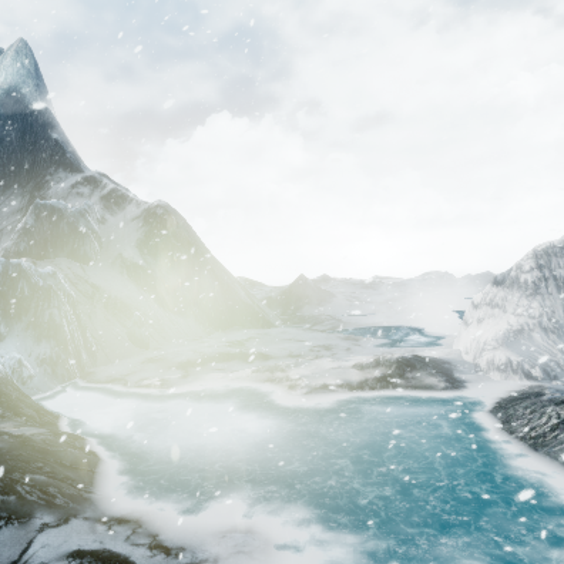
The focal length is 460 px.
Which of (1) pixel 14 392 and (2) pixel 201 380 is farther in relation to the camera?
(2) pixel 201 380

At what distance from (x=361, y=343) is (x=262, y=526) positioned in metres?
18.4

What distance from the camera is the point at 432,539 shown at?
24.8 ft

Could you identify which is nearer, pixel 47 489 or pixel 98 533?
pixel 98 533

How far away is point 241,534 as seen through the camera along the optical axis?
283 inches

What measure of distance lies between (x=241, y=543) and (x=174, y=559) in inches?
40.9

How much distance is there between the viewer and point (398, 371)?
16659 millimetres

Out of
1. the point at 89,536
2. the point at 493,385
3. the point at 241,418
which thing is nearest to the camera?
the point at 89,536

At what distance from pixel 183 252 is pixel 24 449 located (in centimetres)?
2495

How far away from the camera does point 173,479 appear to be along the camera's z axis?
9860 millimetres

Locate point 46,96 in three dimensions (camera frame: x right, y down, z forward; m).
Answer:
(-28.30, -22.19, 51.16)

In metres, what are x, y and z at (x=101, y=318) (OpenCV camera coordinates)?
(-10.59, 2.12, 25.61)

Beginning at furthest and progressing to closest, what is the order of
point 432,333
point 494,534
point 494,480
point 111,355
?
point 432,333 → point 111,355 → point 494,480 → point 494,534

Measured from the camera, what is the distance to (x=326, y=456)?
35.8 ft

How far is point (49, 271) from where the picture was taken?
79.2 ft

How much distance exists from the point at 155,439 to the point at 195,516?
4997mm

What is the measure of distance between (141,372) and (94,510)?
11.9 m

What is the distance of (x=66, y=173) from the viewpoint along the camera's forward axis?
40.4 m

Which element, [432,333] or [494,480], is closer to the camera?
[494,480]

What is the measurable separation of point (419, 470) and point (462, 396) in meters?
5.46

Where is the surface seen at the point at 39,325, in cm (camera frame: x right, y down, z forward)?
(-1170, 209, 2076)

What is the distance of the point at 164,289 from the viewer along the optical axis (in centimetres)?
3044

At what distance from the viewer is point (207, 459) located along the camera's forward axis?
11013mm
